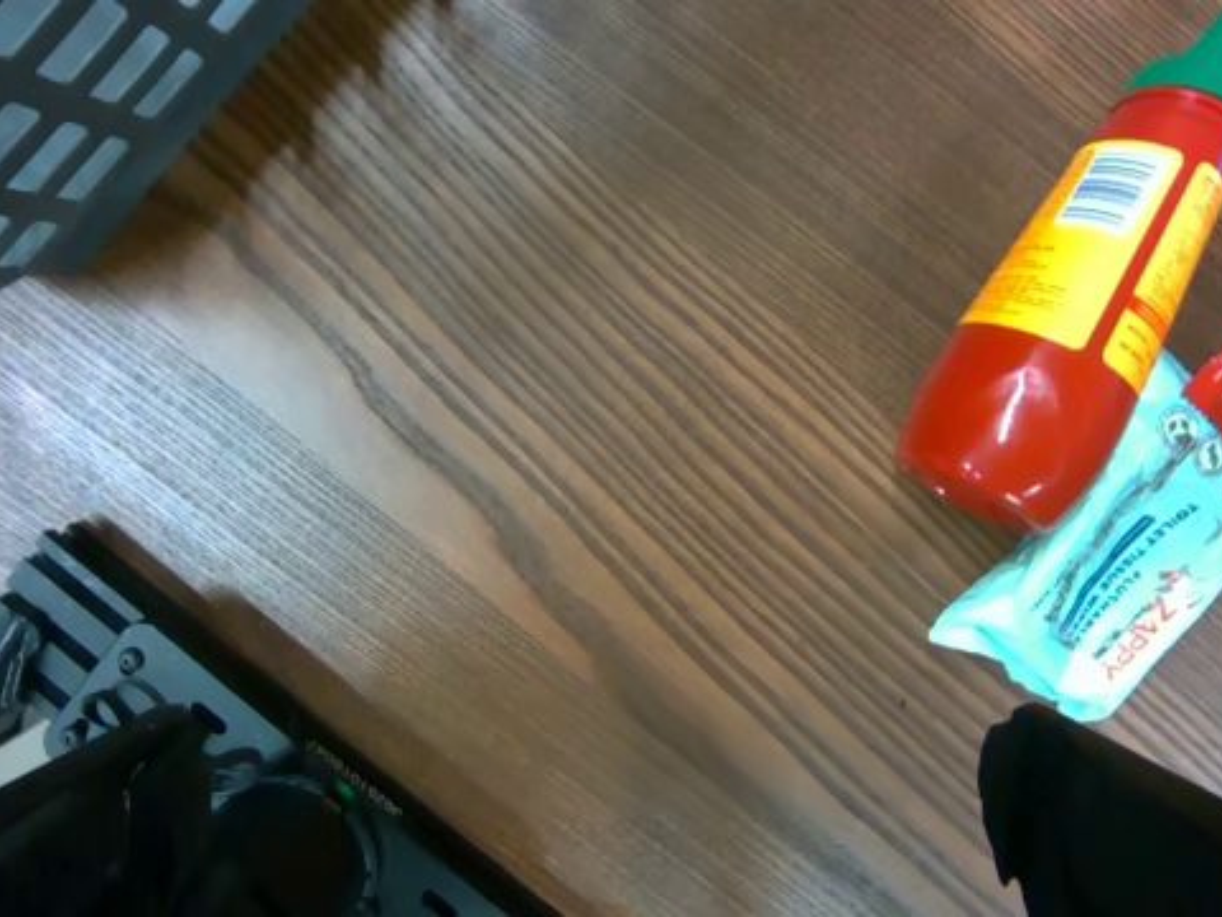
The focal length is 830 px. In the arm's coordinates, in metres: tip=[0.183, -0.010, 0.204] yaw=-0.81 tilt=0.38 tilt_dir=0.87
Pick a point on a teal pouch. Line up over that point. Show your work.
Teal pouch: at (1083, 607)
Spot straight below the gripper: (628, 502)
Error right in the image ≈ 0.157 m
Error up in the image ≈ -0.029 m
Image right, in the arm's axes = (cos(yaw), sin(yaw)) = (cos(-0.81), sin(-0.81)) = (0.689, -0.724)
Image up, in the arm's axes = (-sin(yaw), cos(yaw)) = (0.724, 0.689)
Move = error right × image right + error up × image up = 0.157 × (0.689, -0.724) + (-0.029) × (0.724, 0.689) = (0.087, -0.134) m
New position = tip + move = (0.183, -0.010) + (0.087, -0.134) = (0.270, -0.144) m
Length of the move = √(0.087² + (-0.134)²) = 0.160 m
Lined up already (within 0.02 m)? 0.160 ≥ 0.02, so no
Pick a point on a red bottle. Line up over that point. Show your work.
Red bottle: at (1027, 398)
Spot straight below the gripper: (628, 502)
Error right in the image ≈ 0.121 m
Error up in the image ≈ 0.041 m
Image right, in the arm's axes = (cos(yaw), sin(yaw)) = (cos(-0.81), sin(-0.81)) = (0.689, -0.724)
Image up, in the arm's axes = (-sin(yaw), cos(yaw)) = (0.724, 0.689)
Move = error right × image right + error up × image up = 0.121 × (0.689, -0.724) + 0.041 × (0.724, 0.689) = (0.113, -0.059) m
New position = tip + move = (0.183, -0.010) + (0.113, -0.059) = (0.296, -0.069) m
Length of the move = √(0.113² + (-0.059)²) = 0.127 m
Lined up already (within 0.02 m)? 0.127 ≥ 0.02, so no
